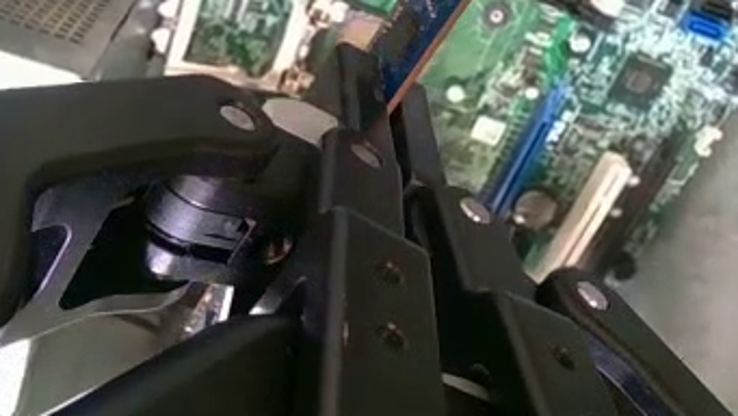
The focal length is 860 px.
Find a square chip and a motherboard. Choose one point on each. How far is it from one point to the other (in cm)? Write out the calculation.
Square chip: pixel (641, 81), depth ≈ 37.2 cm
Motherboard: pixel (641, 9), depth ≈ 35.7 cm
Difference in the image plane ≈ 2.9 cm
Depth difference = 37.2 - 35.7 = 1.5 cm
Straight-line distance = √(difference in the image plane² + depth difference²) = √(2.9² + 1.5²) = 3.3 cm
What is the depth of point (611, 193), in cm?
38.7
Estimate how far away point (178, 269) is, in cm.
10.8
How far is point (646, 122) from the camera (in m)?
0.382
